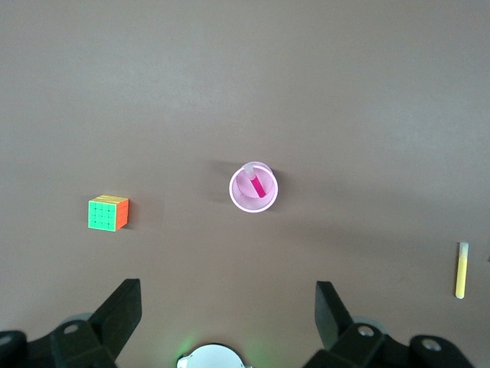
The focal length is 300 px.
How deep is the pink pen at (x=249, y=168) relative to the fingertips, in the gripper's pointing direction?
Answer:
Around 0.398 m
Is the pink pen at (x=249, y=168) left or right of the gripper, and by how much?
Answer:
Right by 0.014 m
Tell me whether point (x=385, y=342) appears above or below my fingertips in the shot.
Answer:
Below
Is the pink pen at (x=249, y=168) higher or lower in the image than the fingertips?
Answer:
Higher
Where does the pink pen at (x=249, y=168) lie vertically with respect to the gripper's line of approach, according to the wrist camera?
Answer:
Up by 0.063 m
